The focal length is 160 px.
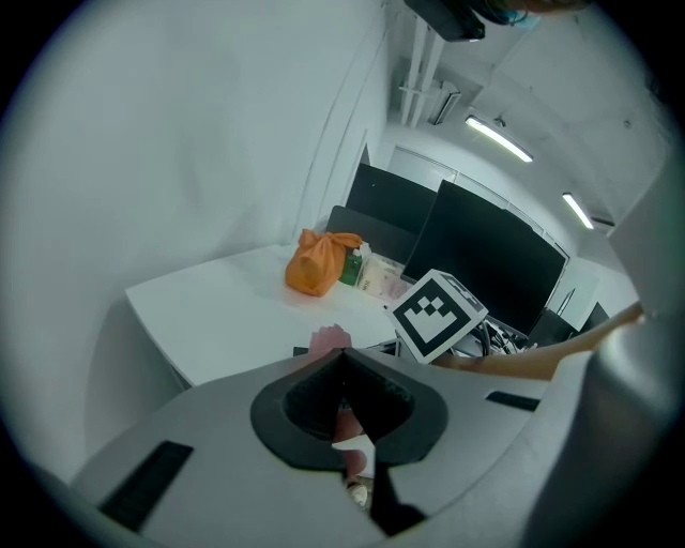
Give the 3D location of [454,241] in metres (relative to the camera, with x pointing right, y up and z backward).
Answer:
(0.323, 0.085, -0.404)

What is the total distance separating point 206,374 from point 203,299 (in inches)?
7.06

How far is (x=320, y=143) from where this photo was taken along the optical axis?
2.490 feet

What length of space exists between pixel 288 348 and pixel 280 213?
2.121ft

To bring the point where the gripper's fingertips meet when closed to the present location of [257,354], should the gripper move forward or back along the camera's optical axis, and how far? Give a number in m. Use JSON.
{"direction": "forward", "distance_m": 0.122}

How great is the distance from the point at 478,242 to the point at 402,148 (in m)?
2.984

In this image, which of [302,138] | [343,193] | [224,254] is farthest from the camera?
[343,193]

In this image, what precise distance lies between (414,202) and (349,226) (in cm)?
30.8

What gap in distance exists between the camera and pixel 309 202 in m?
0.954

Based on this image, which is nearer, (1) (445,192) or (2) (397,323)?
(2) (397,323)

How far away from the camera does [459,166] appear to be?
2.220 meters

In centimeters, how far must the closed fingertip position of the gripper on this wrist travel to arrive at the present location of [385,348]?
6.9

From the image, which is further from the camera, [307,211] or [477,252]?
[307,211]

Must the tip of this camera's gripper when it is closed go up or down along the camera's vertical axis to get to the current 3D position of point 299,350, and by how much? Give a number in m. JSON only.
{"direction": "down", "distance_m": 0.074}

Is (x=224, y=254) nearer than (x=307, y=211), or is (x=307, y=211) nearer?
(x=224, y=254)

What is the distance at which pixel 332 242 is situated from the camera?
511mm

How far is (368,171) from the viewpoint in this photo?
24.84 inches

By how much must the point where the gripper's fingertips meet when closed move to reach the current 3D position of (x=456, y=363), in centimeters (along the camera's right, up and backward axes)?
(10.8, -4.0, -2.0)

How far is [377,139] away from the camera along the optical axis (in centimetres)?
202.5

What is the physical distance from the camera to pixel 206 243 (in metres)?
0.399

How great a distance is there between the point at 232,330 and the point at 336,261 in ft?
1.149

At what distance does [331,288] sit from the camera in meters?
0.526

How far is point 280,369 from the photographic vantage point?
77 mm

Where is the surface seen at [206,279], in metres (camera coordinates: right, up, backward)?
(-0.338, -0.022, -0.336)

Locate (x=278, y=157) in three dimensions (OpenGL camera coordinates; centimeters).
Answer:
(-24.6, 44.7, -53.9)

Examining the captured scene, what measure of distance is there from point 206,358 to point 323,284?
29.7 centimetres

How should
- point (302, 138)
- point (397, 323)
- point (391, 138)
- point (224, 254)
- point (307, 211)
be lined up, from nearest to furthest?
point (397, 323), point (224, 254), point (302, 138), point (307, 211), point (391, 138)
